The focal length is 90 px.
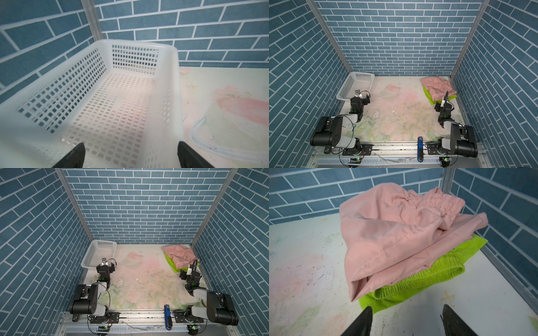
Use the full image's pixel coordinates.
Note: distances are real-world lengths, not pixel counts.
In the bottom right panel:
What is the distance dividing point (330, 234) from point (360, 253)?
282mm

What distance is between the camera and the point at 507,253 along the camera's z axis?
9.25 inches

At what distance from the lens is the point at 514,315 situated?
147 millimetres

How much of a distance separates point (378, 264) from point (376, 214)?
16.9cm

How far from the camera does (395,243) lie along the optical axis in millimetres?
121

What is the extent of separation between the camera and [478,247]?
222 millimetres

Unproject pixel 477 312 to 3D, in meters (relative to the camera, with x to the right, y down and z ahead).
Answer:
(0.117, 0.087, 0.153)

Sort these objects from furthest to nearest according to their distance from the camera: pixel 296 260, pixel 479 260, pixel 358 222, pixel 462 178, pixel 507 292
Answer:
pixel 462 178
pixel 296 260
pixel 479 260
pixel 507 292
pixel 358 222

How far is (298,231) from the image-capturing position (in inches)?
13.63

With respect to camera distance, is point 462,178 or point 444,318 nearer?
point 444,318

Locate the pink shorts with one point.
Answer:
(385, 233)

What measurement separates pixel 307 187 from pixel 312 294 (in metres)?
0.386

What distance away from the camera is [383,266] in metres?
0.120

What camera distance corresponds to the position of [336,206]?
1.348ft

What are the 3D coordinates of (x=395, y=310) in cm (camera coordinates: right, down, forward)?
(-1.7, 8.9, 16.4)

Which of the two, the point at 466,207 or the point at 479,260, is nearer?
the point at 479,260

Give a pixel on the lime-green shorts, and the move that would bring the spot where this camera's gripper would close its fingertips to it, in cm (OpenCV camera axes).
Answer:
(429, 275), offset (4.6, -1.4, 8.6)

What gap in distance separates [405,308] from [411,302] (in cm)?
1.3

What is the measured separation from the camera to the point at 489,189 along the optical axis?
9.96 inches
